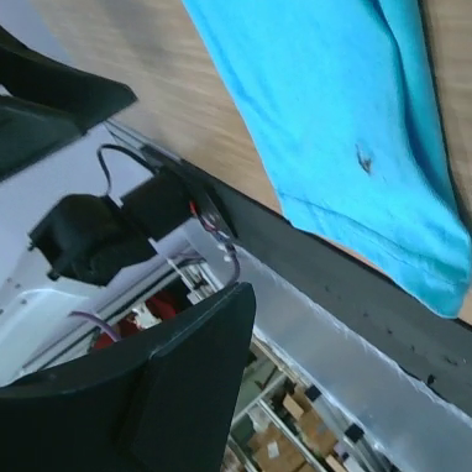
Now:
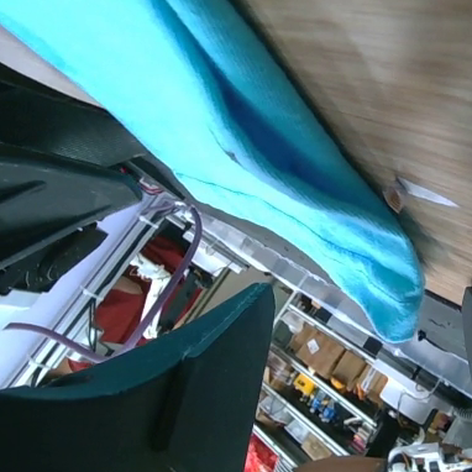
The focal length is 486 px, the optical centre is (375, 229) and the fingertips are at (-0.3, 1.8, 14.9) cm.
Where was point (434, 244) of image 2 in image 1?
out of view
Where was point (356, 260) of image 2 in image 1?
[422, 260]
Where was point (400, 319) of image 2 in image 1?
[451, 297]
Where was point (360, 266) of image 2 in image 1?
[424, 265]
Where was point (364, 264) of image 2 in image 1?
[428, 263]
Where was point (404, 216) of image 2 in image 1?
[470, 226]
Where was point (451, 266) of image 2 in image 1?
out of view
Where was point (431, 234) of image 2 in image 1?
out of view
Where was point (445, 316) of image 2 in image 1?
[462, 351]
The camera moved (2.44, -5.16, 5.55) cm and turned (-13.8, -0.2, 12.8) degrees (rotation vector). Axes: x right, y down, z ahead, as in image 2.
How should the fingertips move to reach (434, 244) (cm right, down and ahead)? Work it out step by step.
In image 1: out of view, so can't triangulate
Estimated depth: about 13.7 cm
Right of the camera = (x - centre x) * depth / focal length = (434 - 375) * 13.7 / 486 = 1.7 cm
Down from the camera = (y - centre y) * depth / focal length = (244 - 229) * 13.7 / 486 = 0.4 cm
From the fingertips = (right, down, depth) - fingertips = (1.7, 0.4, 13.7) - (-0.3, 1.8, 14.9) = (2.0, -1.4, -1.2) cm
Is that point where the fingertips would close? no
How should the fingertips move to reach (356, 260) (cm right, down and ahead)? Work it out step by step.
In image 1: (422, 260)
Lens distortion: small
Corrected for the turn = (422, 260) rotated by (13.8, 0.2, -12.8) degrees = (417, 131)
Shift in y = 131 - 260 = -129 px
Pixels from centre = 131 - 229 = -98 px
Depth = (focal length * move down - pixels from centre * move ahead) / shift = (486 * (-5.16) - (-98) * 5.55) / (-129) = (-2507.76 - (-543.9)) / (-129) = -1963.86 / (-129) = 15.2 cm
Right of the camera = (x - centre x) * depth / focal length = (356 - 375) * 15.2 / 486 = -0.6 cm
Down from the camera = (y - centre y) * depth / focal length = (260 - 229) * 15.2 / 486 = 1.0 cm
From the fingertips = (right, down, depth) - fingertips = (-0.6, 1.0, 15.2) - (-0.3, 1.8, 14.9) = (-0.3, -0.8, 0.3) cm
Is that point where the fingertips would close? maybe
